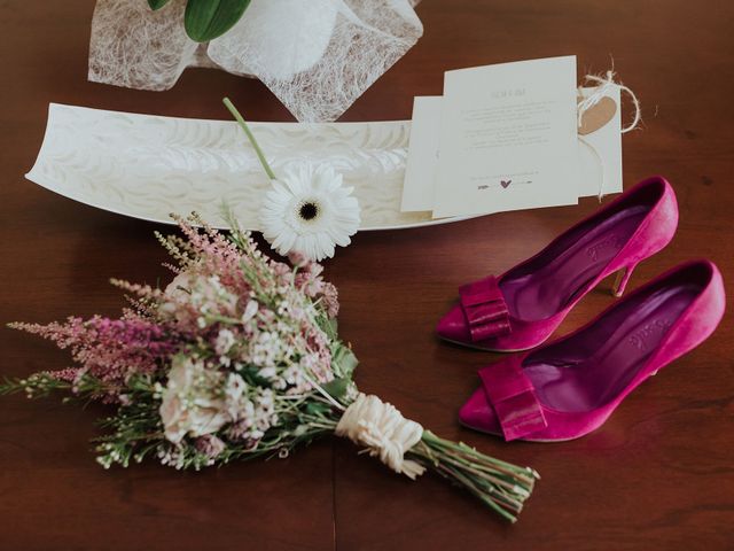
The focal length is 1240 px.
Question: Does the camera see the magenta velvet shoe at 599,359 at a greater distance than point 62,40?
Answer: No.

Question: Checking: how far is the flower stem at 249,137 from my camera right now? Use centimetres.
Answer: I'd say 114.3 cm.

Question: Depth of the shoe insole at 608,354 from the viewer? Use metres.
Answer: Close to 1.059 m.

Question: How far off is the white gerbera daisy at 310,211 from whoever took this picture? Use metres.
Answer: About 1.124 m.

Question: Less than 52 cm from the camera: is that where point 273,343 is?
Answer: No.

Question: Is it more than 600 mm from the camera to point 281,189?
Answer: Yes.

